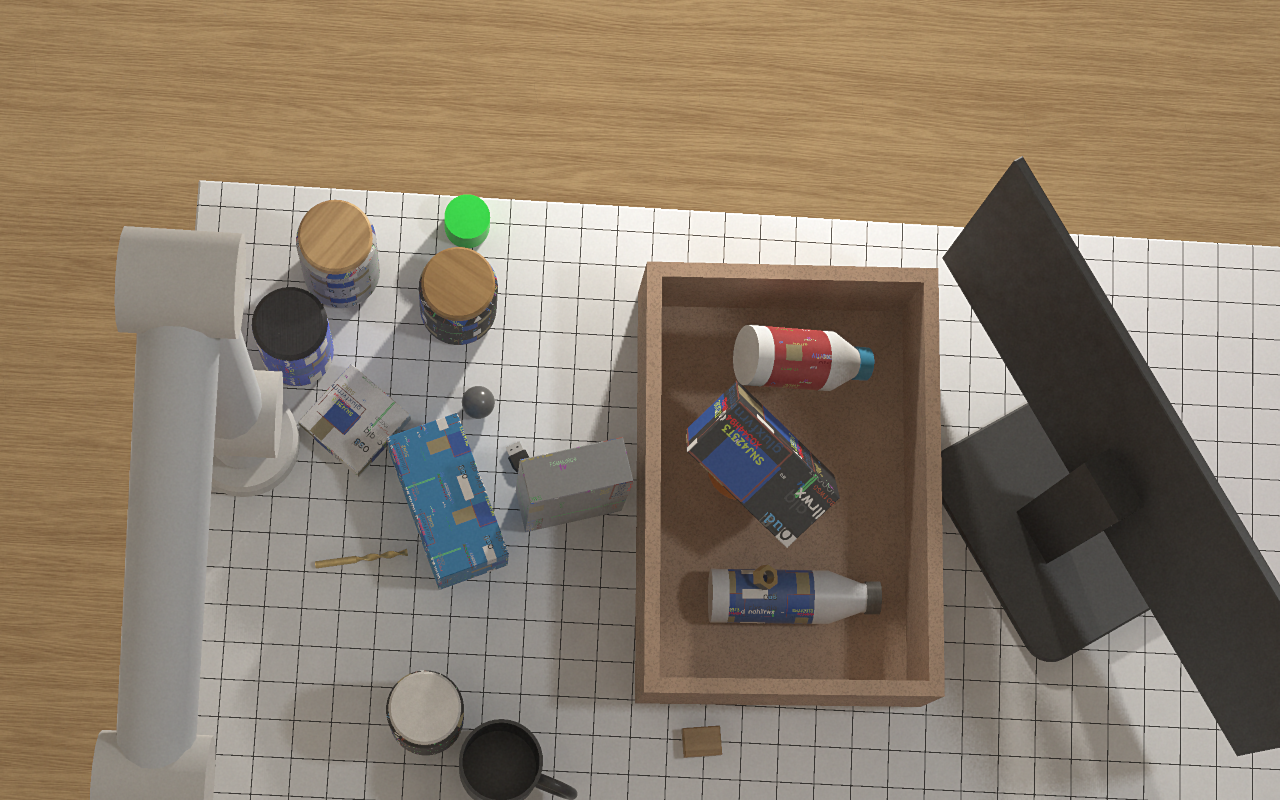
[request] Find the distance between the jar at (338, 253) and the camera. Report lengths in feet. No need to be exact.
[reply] 8 feet
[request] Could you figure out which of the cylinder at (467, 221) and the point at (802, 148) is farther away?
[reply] The point at (802, 148)
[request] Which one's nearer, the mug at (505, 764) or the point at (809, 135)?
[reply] The mug at (505, 764)
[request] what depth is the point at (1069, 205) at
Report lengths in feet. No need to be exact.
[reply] 11 feet
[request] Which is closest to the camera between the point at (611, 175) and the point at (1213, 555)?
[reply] The point at (1213, 555)
